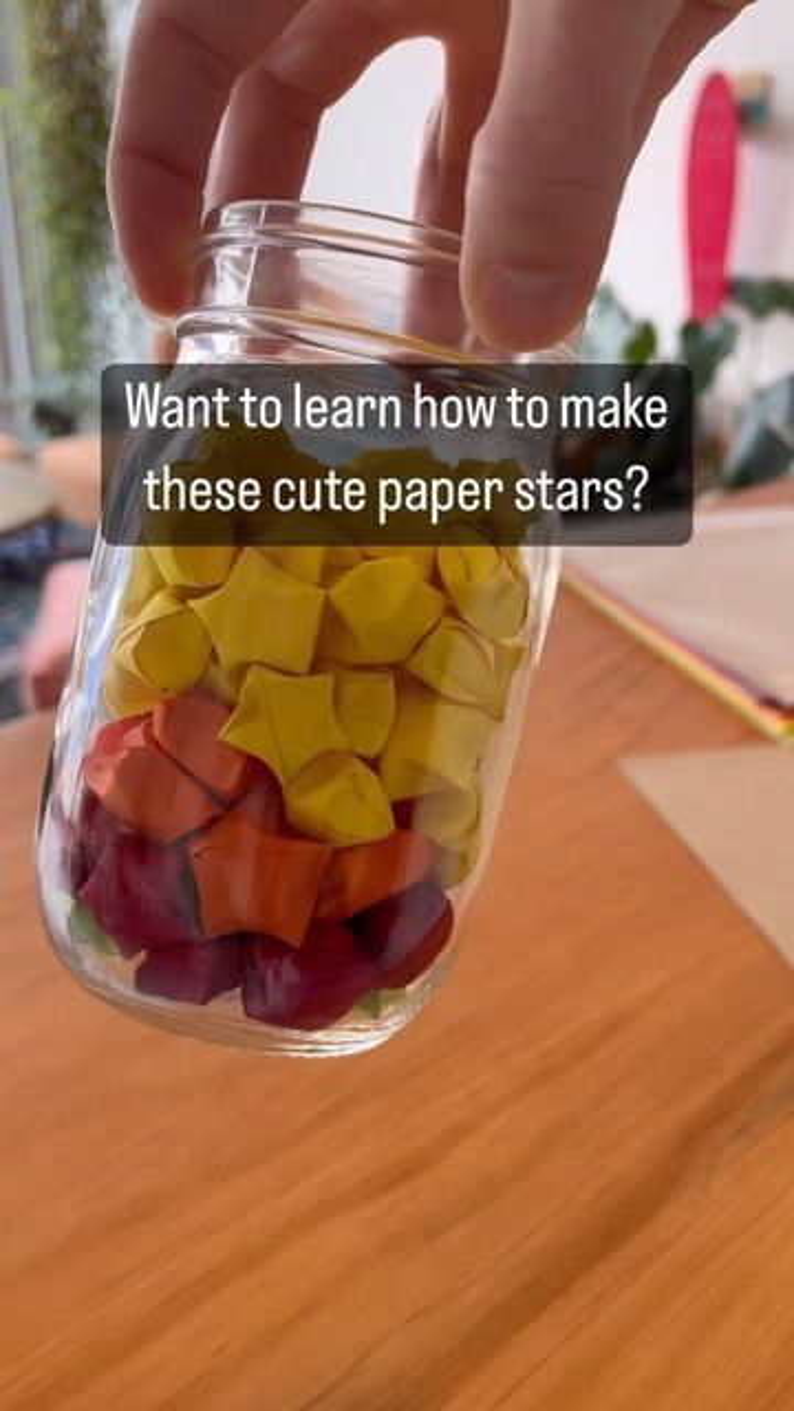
The longest side of the glass jar is approximately 13.7 centimeters.
The estimated distance from the glass jar at (382, 726) to the yellow paper star at (263, 618) is 2.6 centimeters.
The estimated width of the yellow paper star at (263, 618) is 2.0 centimeters.
